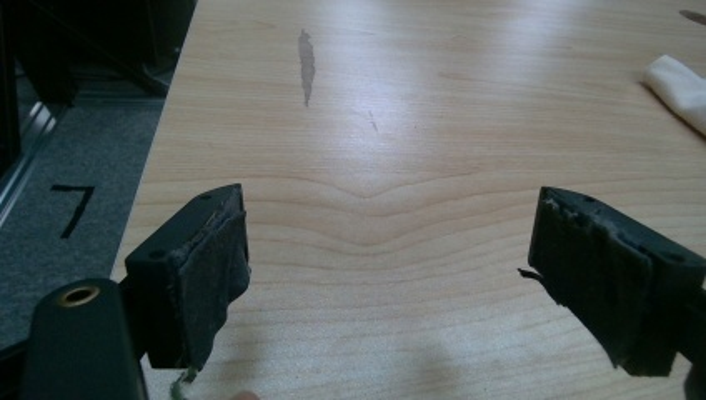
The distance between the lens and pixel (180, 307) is 6.5 centimeters.
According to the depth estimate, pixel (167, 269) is 6.2 centimeters from the camera.
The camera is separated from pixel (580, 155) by 20.3 centimeters.
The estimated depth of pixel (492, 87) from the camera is 23.9 centimeters.
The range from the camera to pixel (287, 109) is 19.0 centimeters.
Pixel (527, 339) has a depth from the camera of 12.5 centimeters.
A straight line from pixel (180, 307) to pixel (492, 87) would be 23.3 centimeters long.
